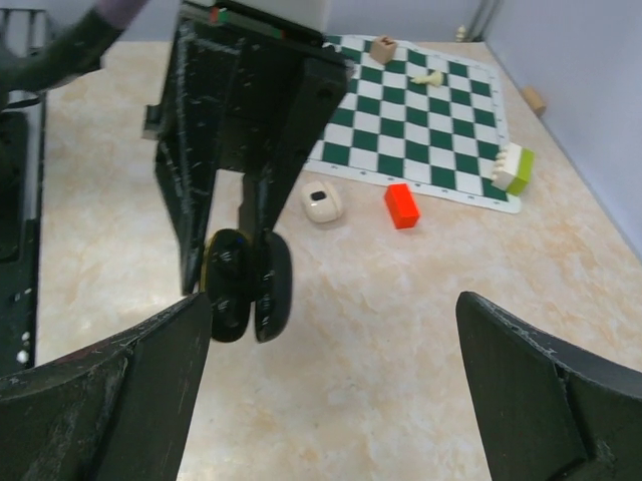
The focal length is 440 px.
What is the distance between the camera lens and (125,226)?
1.533 ft

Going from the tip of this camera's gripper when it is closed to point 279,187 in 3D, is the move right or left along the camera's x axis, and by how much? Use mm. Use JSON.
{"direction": "left", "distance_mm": 25}

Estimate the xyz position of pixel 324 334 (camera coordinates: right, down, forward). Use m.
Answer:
(0.004, 0.094, 0.437)

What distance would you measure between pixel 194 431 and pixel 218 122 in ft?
0.941

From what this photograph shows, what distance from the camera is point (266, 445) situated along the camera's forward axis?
0.373m

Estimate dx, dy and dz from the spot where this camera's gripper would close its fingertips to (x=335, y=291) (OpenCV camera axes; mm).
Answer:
(11, 33, 316)

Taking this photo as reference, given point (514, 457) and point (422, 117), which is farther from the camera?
point (422, 117)

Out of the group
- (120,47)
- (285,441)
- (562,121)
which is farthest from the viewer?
(562,121)

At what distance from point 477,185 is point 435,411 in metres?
0.314

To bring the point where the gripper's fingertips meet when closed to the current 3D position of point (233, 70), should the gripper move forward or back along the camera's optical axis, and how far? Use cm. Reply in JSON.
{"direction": "forward", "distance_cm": 2.7}

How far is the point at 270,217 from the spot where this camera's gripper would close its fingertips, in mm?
82

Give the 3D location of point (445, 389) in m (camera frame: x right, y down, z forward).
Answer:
(0.125, 0.148, 0.423)

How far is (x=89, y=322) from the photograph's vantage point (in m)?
0.409

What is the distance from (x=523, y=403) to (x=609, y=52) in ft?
2.273

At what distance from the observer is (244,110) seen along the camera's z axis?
214 millimetres

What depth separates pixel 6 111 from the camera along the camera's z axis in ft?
1.679

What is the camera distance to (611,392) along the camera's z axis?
0.066 metres

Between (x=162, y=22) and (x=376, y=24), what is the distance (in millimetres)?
358

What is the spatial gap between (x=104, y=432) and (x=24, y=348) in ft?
1.240

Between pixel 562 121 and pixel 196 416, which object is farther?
pixel 562 121

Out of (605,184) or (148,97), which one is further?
(605,184)

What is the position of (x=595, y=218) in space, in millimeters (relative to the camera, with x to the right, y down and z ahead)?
(390, -31, 591)

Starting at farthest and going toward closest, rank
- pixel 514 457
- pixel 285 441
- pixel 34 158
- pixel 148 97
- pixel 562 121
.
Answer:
pixel 562 121 > pixel 148 97 > pixel 34 158 > pixel 285 441 > pixel 514 457

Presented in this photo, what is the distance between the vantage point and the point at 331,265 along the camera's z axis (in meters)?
0.482

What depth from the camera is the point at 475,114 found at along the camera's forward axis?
0.670 metres

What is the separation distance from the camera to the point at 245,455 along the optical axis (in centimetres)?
36.7

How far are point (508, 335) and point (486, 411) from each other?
0.028m
